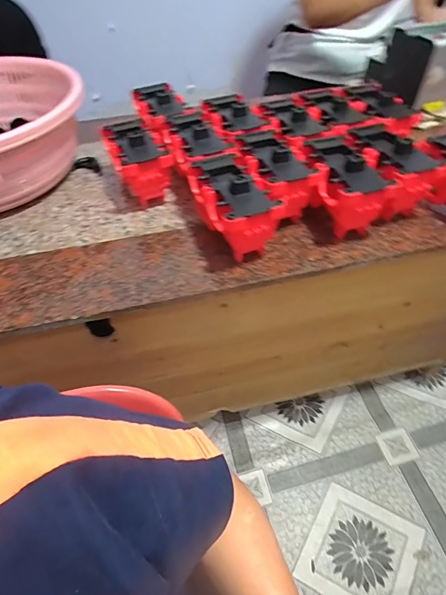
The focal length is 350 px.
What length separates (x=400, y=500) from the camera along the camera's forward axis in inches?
33.26

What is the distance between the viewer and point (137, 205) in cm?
56.9

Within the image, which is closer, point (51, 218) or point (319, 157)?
point (319, 157)

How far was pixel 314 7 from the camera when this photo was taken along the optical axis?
0.82m

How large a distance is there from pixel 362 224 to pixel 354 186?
0.180 ft

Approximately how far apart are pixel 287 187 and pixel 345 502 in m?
0.77

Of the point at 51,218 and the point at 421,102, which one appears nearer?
the point at 51,218

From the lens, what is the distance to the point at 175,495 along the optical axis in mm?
176

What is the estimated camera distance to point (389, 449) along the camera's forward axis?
0.92m

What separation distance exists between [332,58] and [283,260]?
870 mm

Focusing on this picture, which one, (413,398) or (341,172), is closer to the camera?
(341,172)

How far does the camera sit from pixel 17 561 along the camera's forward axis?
10.7cm

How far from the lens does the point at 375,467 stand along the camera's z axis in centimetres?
89.0

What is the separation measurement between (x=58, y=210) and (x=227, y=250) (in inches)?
11.62

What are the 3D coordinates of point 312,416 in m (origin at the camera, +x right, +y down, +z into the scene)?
(0.250, 0.334, 0.986)

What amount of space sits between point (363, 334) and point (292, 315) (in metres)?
0.22

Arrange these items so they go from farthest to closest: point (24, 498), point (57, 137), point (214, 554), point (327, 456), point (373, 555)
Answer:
point (327, 456), point (373, 555), point (57, 137), point (214, 554), point (24, 498)

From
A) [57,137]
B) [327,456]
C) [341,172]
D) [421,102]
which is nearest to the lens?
[341,172]

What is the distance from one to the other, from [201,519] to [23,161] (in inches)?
20.54

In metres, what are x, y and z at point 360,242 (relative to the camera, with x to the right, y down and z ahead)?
(0.198, -0.079, 0.503)

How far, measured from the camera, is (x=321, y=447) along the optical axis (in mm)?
925

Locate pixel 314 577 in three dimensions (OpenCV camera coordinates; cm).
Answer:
(19.9, 60.6, 76.1)

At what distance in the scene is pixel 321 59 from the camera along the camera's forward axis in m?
1.03
